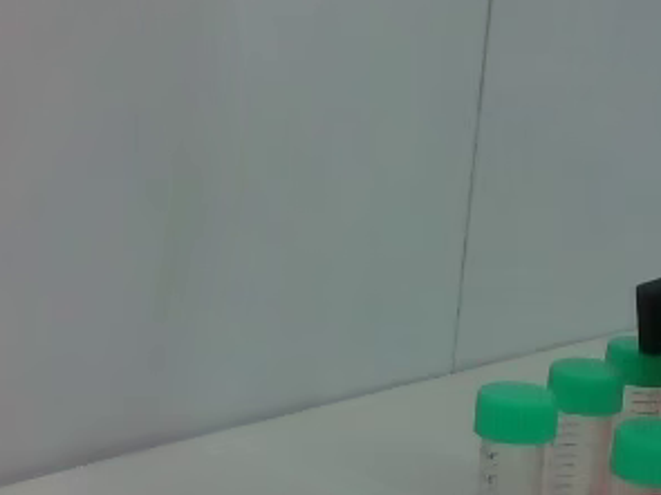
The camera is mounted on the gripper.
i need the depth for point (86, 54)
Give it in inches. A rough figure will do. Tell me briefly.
Along the camera's viewing axis, point (86, 54) is 21 inches out.
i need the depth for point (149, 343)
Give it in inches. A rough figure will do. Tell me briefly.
Along the camera's viewing axis, point (149, 343) is 24 inches out.
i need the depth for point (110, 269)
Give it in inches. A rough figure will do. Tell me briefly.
Along the camera's viewing axis, point (110, 269) is 23 inches out.
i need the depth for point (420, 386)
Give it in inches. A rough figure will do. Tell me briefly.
Along the camera's viewing axis, point (420, 386) is 29 inches out.
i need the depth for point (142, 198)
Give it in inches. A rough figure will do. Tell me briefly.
Along the camera's viewing axis, point (142, 198) is 23 inches out.
